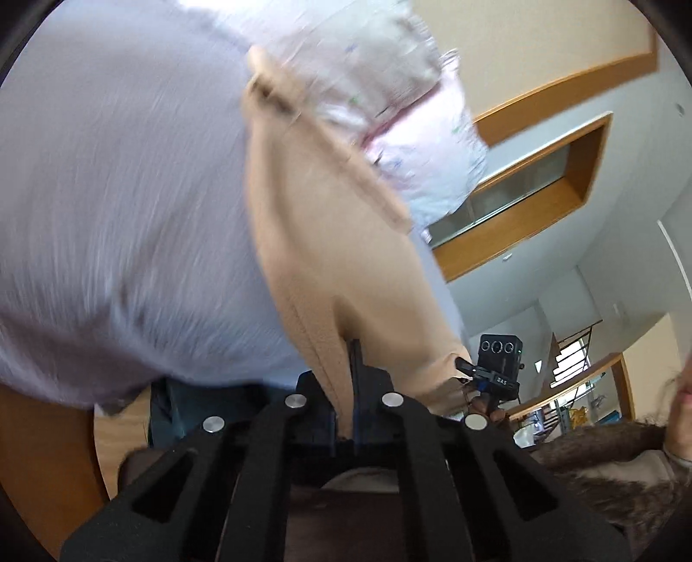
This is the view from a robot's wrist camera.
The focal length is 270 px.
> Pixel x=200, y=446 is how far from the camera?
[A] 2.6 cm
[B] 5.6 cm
[B]
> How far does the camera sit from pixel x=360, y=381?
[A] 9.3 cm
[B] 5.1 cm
[A]
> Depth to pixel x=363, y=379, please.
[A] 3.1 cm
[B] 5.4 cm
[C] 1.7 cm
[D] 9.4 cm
[D]
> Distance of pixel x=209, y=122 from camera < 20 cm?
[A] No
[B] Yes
[B]
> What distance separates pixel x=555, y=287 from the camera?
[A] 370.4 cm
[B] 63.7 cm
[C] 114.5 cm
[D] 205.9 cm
[A]
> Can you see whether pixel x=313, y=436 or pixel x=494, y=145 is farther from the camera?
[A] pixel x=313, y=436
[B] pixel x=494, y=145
[B]
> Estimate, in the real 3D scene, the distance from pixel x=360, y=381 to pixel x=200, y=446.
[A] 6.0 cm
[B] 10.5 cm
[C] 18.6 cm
[A]
